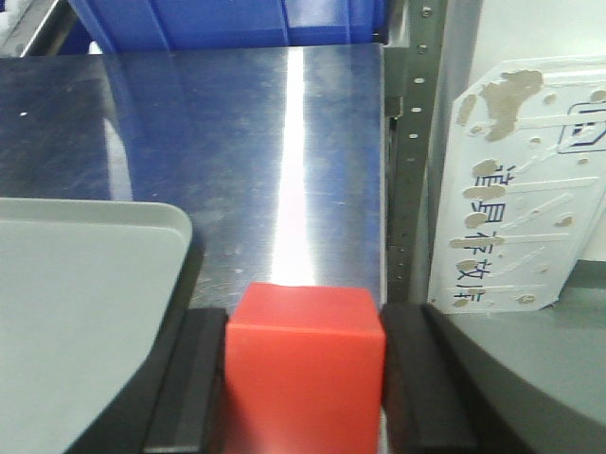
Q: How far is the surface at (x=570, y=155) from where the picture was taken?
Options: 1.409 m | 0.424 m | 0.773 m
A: 0.773 m
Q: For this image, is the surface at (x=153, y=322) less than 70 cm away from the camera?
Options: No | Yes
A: Yes
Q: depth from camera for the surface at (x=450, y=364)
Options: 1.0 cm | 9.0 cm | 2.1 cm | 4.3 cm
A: 9.0 cm
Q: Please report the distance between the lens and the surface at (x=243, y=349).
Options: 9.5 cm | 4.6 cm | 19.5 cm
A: 9.5 cm
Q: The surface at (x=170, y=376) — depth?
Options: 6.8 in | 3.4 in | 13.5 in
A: 3.4 in
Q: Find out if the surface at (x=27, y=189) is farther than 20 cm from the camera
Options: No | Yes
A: Yes
